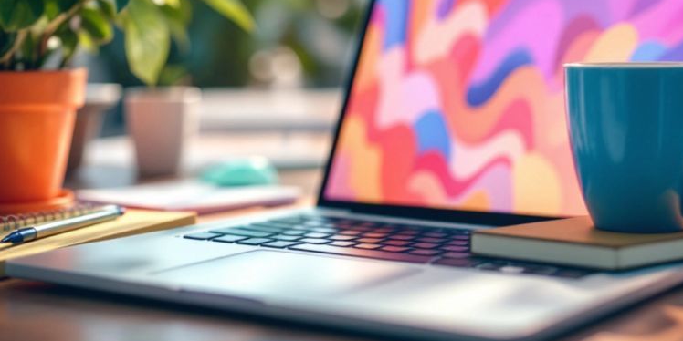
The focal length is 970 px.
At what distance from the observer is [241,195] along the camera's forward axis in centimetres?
102

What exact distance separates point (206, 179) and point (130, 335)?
2.10 feet

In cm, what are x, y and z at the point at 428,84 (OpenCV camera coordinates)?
(8, -8, 94)

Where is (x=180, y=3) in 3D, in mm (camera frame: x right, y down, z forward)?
(-176, -183, 1069)

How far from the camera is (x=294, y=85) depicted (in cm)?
449

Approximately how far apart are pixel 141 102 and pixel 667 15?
731mm

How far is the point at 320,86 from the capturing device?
14.5 feet

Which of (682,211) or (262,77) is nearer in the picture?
(682,211)

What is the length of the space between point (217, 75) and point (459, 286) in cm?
357

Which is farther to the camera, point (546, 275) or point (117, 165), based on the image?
point (117, 165)

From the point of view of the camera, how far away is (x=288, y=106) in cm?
233

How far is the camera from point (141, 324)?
20.9 inches

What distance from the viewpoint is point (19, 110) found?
861mm

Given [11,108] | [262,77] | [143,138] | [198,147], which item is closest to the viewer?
[11,108]

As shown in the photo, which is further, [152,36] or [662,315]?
[152,36]

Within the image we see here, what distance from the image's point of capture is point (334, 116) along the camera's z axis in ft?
6.83

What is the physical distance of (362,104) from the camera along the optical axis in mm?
963

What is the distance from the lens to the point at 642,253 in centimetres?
57

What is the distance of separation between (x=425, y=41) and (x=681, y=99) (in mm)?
383

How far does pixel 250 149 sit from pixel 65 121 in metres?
0.74

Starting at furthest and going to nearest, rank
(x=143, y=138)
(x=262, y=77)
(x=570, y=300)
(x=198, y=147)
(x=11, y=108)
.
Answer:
1. (x=262, y=77)
2. (x=198, y=147)
3. (x=143, y=138)
4. (x=11, y=108)
5. (x=570, y=300)

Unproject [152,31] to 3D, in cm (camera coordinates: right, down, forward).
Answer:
(-19, -14, 98)

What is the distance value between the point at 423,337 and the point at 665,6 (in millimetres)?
457
